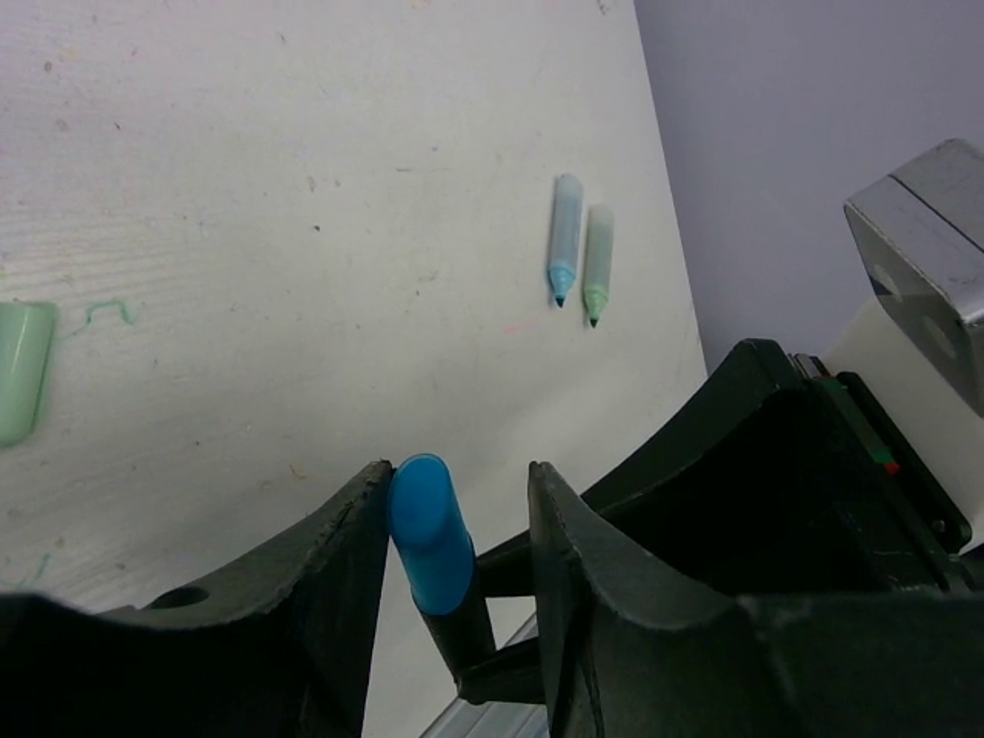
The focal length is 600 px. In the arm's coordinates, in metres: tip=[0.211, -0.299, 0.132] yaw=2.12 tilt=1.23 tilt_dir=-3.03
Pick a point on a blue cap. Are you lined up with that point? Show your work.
Blue cap: pixel (428, 531)
Spot straight below the gripper: (222, 476)
Gap right in the image ≈ -0.013 m, ignoring height (the point only appears right of the landing spot because of the viewpoint)
Gap up in the image ≈ -0.014 m
Image right, in the arm's axes = (cos(yaw), sin(yaw)) = (cos(2.12), sin(2.12)) = (-0.522, 0.853)
Image up, in the arm's axes = (-sin(yaw), cos(yaw)) = (-0.853, -0.522)
Move = gap right × image right + gap up × image up = -0.013 × (-0.522, 0.853) + (-0.014) × (-0.853, -0.522) = (0.019, -0.004) m
Goal = tip + move = (0.211, -0.299) + (0.019, -0.004) = (0.230, -0.303) m
Length of the move = √(0.019² + (-0.004)²) = 0.019 m
Lined up (within 0.02 m)? 0.019 < 0.02, so yes
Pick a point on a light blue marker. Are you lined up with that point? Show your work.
Light blue marker: pixel (569, 192)
Spot straight below the gripper: (222, 476)
Gap right in the image ≈ 0.235 m
Gap up in the image ≈ 0.207 m
Image right, in the arm's axes = (cos(yaw), sin(yaw)) = (cos(2.12), sin(2.12)) = (-0.522, 0.853)
Image up, in the arm's axes = (-sin(yaw), cos(yaw)) = (-0.853, -0.522)
Move = gap right × image right + gap up × image up = 0.235 × (-0.522, 0.853) + 0.207 × (-0.853, -0.522) = (-0.299, 0.092) m
Goal = tip + move = (0.211, -0.299) + (-0.299, 0.092) = (-0.088, -0.207) m
Length of the move = √((-0.299)² + 0.092²) = 0.313 m
Lined up (within 0.02 m)? 0.313 ≥ 0.02, so no
